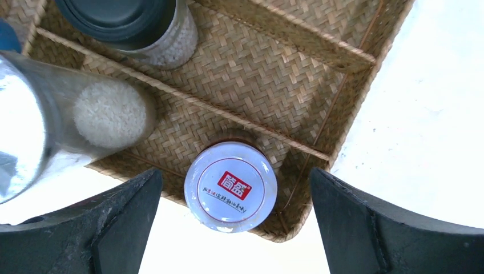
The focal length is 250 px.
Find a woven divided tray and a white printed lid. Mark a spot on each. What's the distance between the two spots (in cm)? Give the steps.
Woven divided tray: at (274, 79), depth ≈ 24.8 cm
White printed lid: at (230, 184), depth ≈ 16.1 cm
Difference in the image plane ≈ 9.8 cm
Depth difference = 24.8 - 16.1 = 8.7 cm
Straight-line distance = sqrt(difference in the image plane^2 + depth difference^2) = sqrt(9.8^2 + 8.7^2) = 13.1 cm
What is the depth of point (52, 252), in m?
0.061
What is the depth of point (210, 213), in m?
0.164
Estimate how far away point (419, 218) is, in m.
0.077
